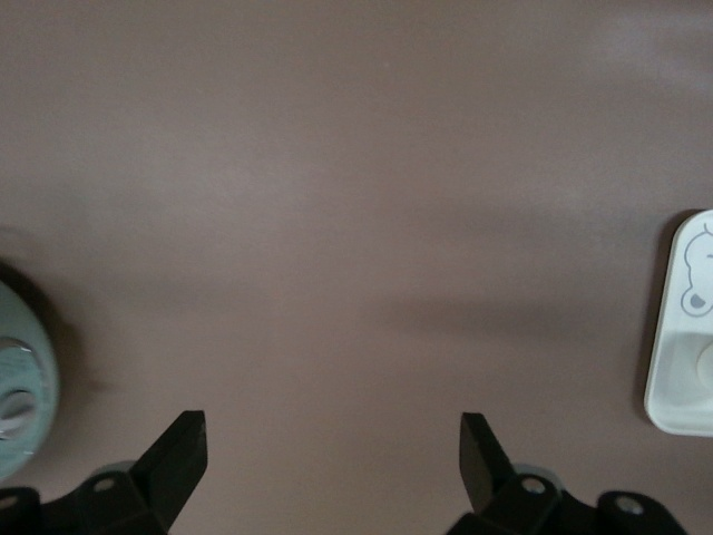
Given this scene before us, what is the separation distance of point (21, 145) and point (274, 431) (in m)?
0.379

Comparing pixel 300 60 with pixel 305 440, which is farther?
pixel 305 440

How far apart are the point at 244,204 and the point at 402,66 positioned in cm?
19.6

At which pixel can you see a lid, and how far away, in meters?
(17, 379), 0.375 meters

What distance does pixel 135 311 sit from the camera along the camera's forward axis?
439 mm

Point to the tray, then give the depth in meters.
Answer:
(675, 379), 0.426 meters

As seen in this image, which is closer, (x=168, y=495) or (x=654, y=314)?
(x=168, y=495)

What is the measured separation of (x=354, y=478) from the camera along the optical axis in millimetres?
461

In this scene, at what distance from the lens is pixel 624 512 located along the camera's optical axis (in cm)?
9.3

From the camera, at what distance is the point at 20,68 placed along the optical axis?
40.4 centimetres

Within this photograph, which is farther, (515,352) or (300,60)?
(515,352)

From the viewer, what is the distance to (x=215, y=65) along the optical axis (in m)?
0.398

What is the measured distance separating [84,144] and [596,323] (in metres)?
0.530

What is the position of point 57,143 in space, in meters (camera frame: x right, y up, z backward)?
(-0.293, 0.125, -0.414)

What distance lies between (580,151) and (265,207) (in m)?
0.302

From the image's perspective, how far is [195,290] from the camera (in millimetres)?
433

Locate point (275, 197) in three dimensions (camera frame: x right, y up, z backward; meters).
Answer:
(-0.081, 0.072, -0.416)

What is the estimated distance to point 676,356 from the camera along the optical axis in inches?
16.64

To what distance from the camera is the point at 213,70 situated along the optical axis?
399 millimetres
